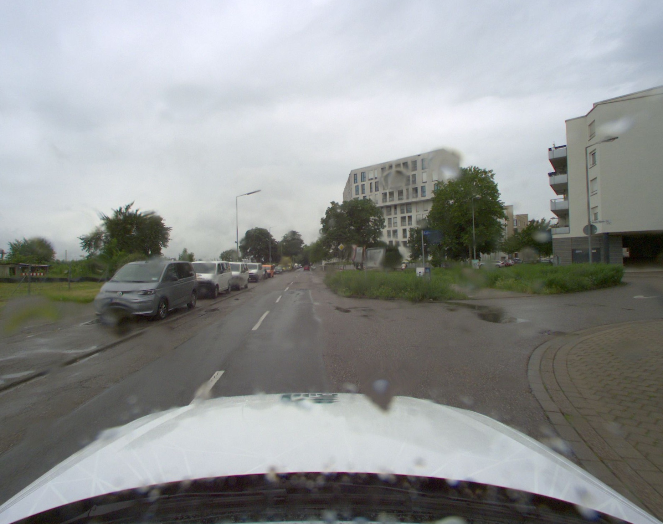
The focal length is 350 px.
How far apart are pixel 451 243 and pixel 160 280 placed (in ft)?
169

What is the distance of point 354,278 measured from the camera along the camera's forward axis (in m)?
17.1

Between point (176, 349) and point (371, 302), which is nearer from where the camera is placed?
point (176, 349)

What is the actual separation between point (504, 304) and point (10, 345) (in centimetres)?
1381

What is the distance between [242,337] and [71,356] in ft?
10.4

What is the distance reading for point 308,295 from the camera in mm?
17670

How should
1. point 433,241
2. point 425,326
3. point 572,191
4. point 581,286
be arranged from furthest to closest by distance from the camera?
point 433,241, point 572,191, point 581,286, point 425,326

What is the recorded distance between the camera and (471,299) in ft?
46.4

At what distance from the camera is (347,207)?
55532 mm

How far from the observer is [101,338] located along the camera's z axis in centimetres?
779

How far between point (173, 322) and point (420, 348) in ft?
24.5

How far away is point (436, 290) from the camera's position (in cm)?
1468

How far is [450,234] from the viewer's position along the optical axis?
185 ft

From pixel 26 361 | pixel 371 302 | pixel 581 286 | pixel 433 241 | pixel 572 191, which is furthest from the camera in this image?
pixel 433 241

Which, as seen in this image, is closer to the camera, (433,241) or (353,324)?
(353,324)

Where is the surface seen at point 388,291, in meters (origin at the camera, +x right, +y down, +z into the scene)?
(2.44, 1.29, 15.46)

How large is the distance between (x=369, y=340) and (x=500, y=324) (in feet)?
12.0

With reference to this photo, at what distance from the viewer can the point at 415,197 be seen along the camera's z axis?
8029 centimetres

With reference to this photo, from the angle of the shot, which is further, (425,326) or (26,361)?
(425,326)

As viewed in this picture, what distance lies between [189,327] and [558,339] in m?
8.55

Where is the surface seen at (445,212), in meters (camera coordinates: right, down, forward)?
(17.30, -7.50, 54.86)

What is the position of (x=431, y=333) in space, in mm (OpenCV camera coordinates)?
(2083, 1488, 7530)

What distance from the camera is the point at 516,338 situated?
7014 millimetres
